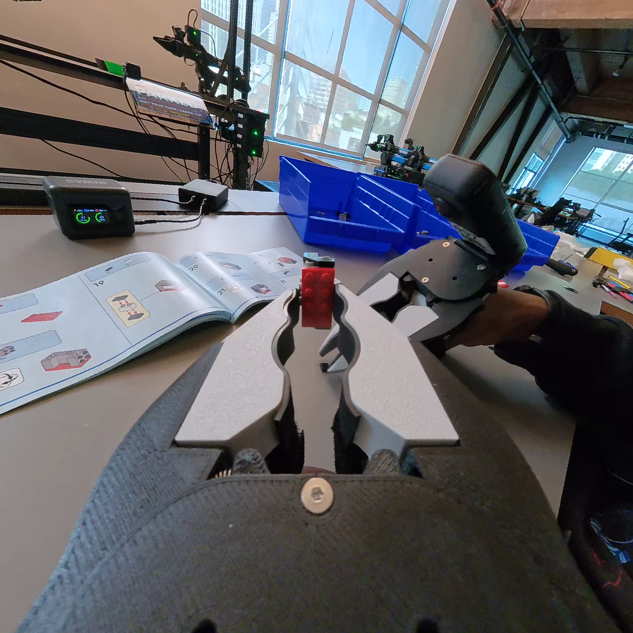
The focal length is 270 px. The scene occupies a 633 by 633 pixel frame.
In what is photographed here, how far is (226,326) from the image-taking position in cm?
26.5

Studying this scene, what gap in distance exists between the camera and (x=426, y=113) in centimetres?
399.5

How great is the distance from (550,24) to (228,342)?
6.008 meters

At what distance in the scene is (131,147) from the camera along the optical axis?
5.770 feet

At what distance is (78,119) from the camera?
1707 millimetres

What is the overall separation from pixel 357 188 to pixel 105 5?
2.284 meters

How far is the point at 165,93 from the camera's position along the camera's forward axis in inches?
45.99

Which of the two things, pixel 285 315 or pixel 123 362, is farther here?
pixel 123 362

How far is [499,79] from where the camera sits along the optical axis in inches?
176.75

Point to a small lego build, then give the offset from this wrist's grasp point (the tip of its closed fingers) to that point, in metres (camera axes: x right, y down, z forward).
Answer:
[317,297], offset (0.000, 0.007, -0.022)

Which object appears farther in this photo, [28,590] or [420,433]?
[28,590]

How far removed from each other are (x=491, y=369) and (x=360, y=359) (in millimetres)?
304

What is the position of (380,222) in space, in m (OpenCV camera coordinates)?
(0.142, -0.207, 0.586)

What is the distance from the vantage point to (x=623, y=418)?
24.7 cm

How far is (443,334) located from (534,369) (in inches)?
5.83

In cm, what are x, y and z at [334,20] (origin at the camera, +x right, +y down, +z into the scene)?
(17.3, -289.7, 259.8)

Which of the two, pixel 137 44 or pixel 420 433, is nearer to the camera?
pixel 420 433

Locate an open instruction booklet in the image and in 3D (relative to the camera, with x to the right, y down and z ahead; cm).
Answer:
(113,308), at (-17.5, -0.7, 22.9)

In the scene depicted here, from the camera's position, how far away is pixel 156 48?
185.0 cm

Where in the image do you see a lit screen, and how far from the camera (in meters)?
(89, 210), 0.315 meters
